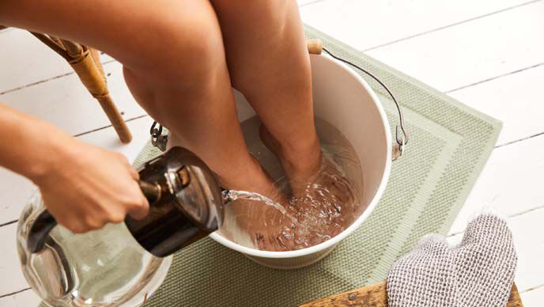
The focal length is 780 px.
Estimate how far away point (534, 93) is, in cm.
129.0
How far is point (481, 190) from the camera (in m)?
1.229
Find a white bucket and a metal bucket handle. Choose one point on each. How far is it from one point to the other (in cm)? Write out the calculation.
White bucket: at (358, 130), depth ≈ 109.1 cm
Metal bucket handle: at (316, 51), depth ≈ 102.8 cm
Gap across the image ≈ 12.0 cm
Depth gap = 109.1 - 102.8 = 6.3 cm
Distance = sqrt(gap across the image^2 + depth gap^2) = sqrt(12.0^2 + 6.3^2) = 13.6 cm
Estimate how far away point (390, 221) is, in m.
1.207
